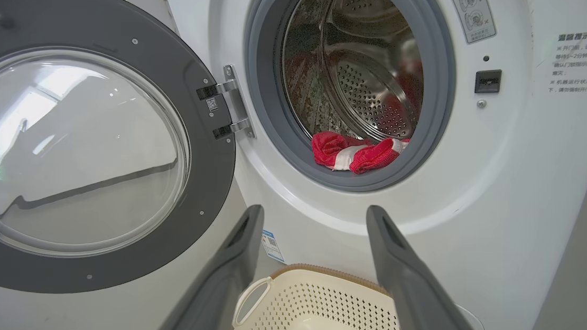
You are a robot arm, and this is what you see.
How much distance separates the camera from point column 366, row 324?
481 mm
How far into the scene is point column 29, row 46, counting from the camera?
344 mm
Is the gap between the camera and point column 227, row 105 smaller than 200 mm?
no
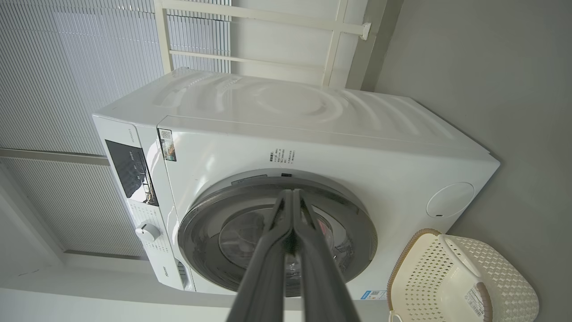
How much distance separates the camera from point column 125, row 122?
398 mm
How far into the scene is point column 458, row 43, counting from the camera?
603 mm
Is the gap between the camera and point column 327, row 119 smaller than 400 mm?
no
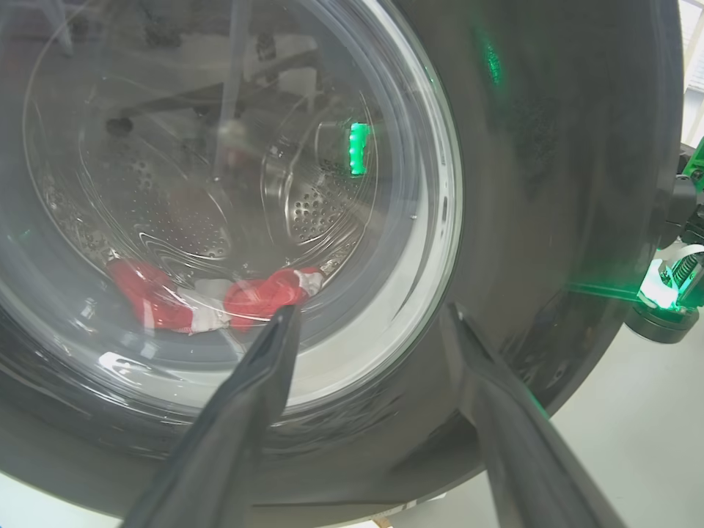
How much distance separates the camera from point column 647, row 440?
682 mm
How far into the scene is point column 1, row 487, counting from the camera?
318 mm
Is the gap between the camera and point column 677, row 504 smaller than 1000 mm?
yes
